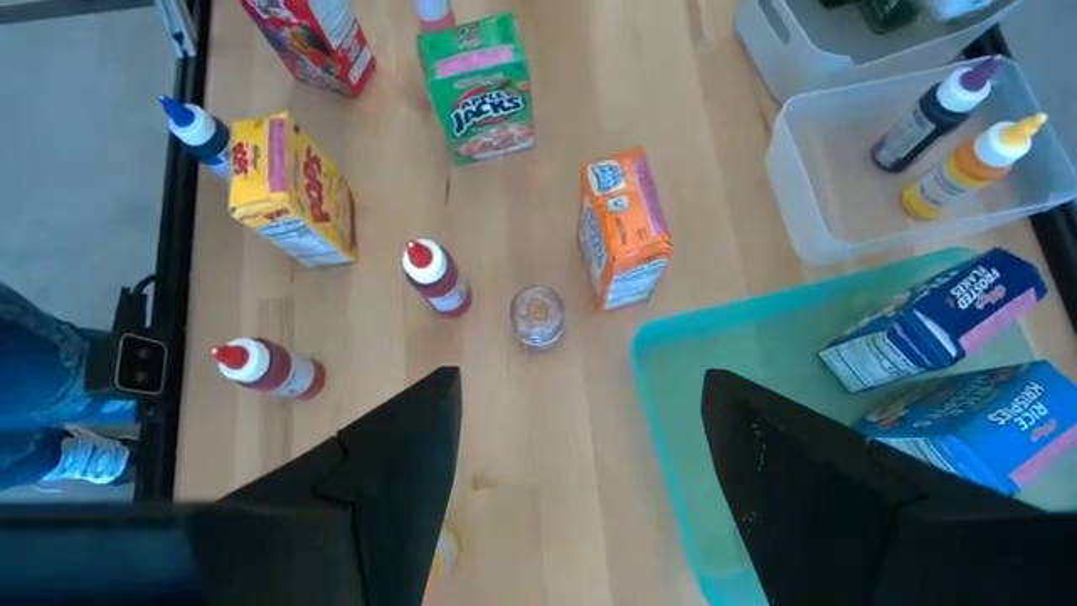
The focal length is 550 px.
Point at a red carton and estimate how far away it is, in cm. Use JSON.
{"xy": [312, 31], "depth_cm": 43.9}
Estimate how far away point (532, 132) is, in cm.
46.7
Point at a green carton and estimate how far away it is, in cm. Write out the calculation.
Pixel: (473, 56)
Edges: (431, 102), (529, 78)
Apparent size = sqrt((529 - 431)^2 + (102 - 78)^2) = 101 px
True size: about 7.3 cm
Distance = focal length * true size / apparent size = 550 * 7.3 / 101 = 39.8 cm
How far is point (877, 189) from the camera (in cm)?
46.1
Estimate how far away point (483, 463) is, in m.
0.418
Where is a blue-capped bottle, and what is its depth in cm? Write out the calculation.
Pixel: (199, 132)
Edges: (186, 145), (215, 117)
Apparent size = sqrt((215 - 186)^2 + (145 - 117)^2) = 40 px
True size: about 3.0 cm
Distance = focal length * true size / apparent size = 550 * 3.0 / 40 = 41.2 cm
